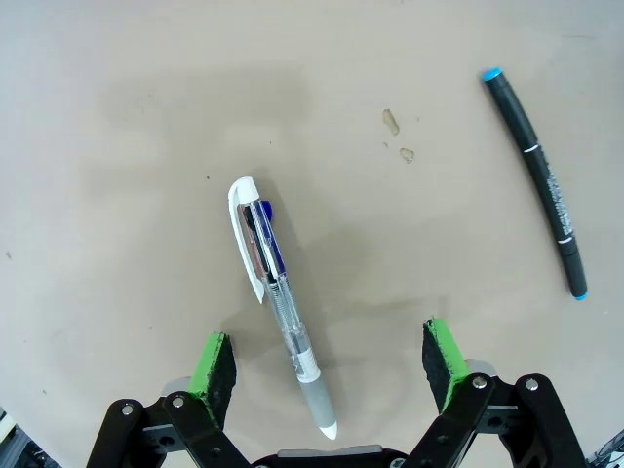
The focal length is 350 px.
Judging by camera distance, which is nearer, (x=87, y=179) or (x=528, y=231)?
(x=87, y=179)

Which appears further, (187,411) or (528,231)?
(528,231)

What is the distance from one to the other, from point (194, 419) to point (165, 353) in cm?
7.9

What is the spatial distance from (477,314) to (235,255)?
0.386 feet

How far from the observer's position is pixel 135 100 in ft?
0.38

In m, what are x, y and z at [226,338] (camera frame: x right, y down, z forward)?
(-0.035, 0.042, 0.140)

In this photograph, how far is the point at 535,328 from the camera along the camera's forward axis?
0.544ft

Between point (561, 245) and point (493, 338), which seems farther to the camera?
point (493, 338)

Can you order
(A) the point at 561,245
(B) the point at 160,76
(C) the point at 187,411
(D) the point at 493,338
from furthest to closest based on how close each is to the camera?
1. (D) the point at 493,338
2. (A) the point at 561,245
3. (B) the point at 160,76
4. (C) the point at 187,411

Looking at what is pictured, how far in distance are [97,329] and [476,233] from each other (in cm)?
18.4

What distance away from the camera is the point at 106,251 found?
13.5cm

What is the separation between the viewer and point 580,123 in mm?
129

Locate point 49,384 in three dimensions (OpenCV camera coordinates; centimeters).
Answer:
(-16.1, 9.0, 16.1)

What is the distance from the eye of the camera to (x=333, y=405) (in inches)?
6.75

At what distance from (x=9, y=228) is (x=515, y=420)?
223mm

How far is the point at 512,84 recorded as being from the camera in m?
0.12

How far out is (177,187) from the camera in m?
0.13

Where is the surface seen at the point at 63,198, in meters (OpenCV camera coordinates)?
(-0.107, -0.017, 0.126)

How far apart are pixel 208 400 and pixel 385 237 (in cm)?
9.1

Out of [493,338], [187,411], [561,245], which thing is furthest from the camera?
[493,338]

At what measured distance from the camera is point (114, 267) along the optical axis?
0.14m

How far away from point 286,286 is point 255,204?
1.38 inches

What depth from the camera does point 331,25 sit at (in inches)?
4.44
